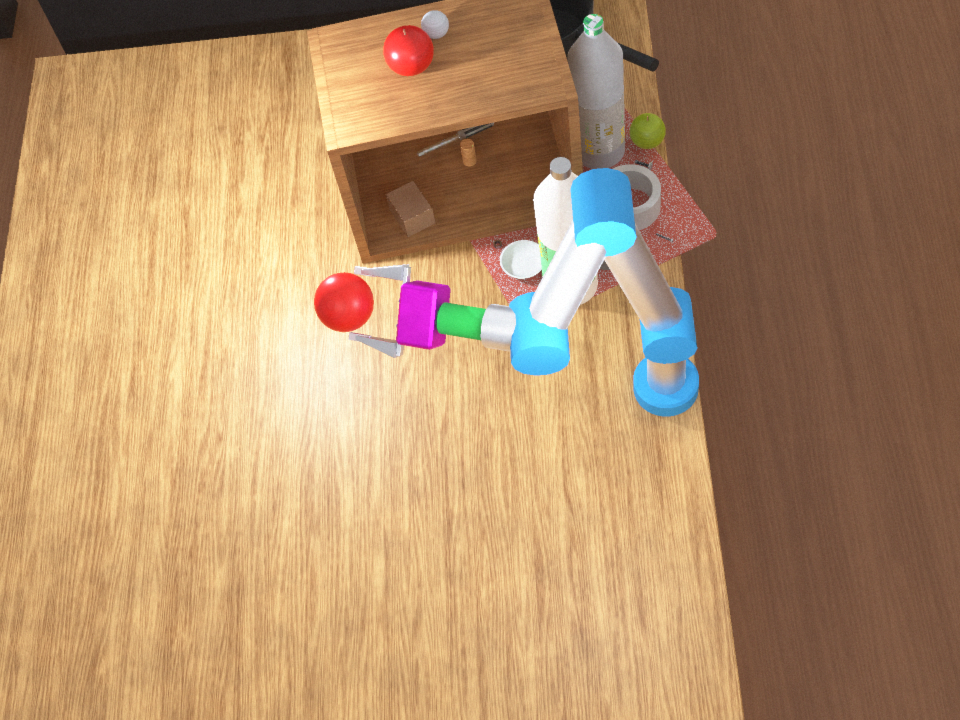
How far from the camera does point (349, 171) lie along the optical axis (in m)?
2.258

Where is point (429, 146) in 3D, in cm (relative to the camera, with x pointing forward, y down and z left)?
(242.0, -36.8, 8.7)

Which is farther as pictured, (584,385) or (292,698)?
(584,385)

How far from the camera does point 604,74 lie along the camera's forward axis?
219.3cm

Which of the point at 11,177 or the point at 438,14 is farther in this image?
the point at 11,177

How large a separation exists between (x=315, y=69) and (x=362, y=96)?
0.319 ft

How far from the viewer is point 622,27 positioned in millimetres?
2553

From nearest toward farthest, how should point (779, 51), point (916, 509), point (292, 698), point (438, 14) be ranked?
point (292, 698), point (438, 14), point (916, 509), point (779, 51)

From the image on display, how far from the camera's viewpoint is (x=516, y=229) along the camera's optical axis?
2347 mm

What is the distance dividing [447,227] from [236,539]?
2.052 feet

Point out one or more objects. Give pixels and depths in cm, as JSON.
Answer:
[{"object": "screwdriver", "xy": [455, 137], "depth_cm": 242.5}, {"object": "bowl", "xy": [521, 259], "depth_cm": 231.4}]

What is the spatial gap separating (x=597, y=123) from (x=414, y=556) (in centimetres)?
76.5

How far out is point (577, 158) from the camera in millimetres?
2215

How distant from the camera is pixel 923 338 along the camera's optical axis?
2.919 meters

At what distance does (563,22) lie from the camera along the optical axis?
2.569m

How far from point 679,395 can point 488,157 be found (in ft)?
1.871

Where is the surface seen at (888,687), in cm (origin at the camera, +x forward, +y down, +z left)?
(256.7, 59.8, -74.6)

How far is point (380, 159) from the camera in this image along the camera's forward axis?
2434mm
